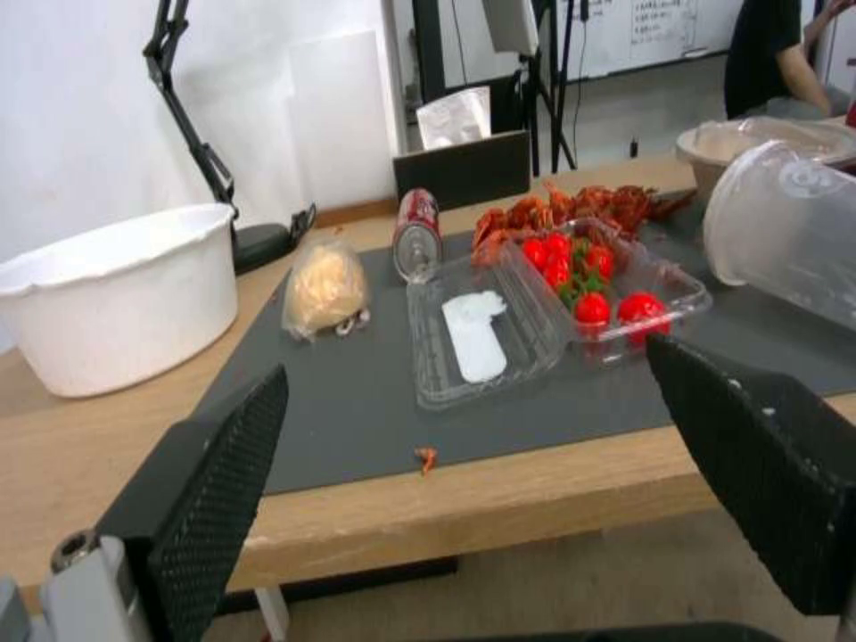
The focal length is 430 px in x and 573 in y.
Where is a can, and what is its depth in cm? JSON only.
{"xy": [417, 246], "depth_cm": 47.7}
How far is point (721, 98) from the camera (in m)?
2.744
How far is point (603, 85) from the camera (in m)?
2.692
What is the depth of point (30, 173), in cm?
78.8
